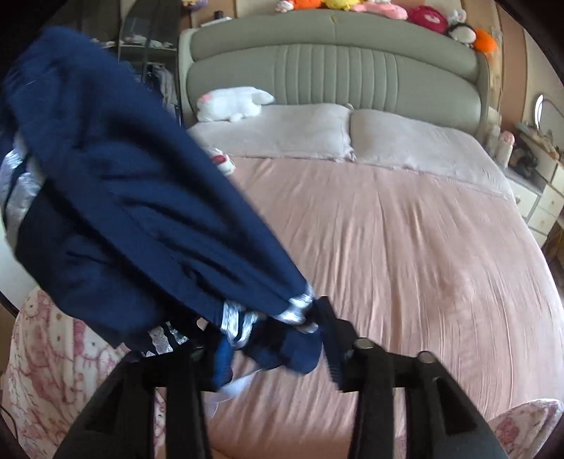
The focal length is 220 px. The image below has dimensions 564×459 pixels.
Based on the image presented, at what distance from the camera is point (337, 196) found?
0.461 metres

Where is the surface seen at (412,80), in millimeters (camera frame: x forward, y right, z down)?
(584, 544, -685)

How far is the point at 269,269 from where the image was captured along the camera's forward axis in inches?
3.66

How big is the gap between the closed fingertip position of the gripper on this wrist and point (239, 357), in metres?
0.171

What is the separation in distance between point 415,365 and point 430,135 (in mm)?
880

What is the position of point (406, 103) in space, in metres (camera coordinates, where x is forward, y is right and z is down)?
(0.661, 0.527, -0.598)

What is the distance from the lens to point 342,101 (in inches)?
29.20

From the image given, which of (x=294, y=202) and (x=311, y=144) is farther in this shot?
(x=311, y=144)

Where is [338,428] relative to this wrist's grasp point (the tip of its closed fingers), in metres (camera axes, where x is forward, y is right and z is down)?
(0.052, 0.066, 0.178)

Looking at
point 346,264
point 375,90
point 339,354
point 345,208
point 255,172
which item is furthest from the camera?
point 375,90

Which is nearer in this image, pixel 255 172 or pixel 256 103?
pixel 255 172

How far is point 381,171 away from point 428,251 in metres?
0.293

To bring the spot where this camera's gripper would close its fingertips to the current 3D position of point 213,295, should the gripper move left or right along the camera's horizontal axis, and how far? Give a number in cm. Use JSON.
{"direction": "left", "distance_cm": 3.2}

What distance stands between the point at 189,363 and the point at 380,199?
19.21 inches

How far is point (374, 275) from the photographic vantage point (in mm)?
319

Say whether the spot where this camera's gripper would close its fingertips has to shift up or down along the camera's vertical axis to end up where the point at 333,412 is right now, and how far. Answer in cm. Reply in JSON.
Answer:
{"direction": "down", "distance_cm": 16.0}

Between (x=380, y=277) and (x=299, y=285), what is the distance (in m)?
0.263

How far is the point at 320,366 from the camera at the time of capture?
23.7 centimetres

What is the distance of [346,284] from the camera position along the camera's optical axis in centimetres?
31.4

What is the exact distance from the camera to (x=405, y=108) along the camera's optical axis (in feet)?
2.223

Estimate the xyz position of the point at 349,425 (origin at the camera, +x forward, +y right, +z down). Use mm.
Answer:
(181, 80, 213)

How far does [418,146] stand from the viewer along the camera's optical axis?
21.85 inches

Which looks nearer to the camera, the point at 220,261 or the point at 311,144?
the point at 220,261

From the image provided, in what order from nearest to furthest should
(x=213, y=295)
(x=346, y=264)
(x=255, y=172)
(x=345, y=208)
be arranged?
(x=213, y=295) → (x=346, y=264) → (x=345, y=208) → (x=255, y=172)

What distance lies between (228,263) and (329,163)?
55.7cm

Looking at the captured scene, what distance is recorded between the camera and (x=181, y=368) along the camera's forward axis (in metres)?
0.061

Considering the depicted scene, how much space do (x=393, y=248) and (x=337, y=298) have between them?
14.8 centimetres
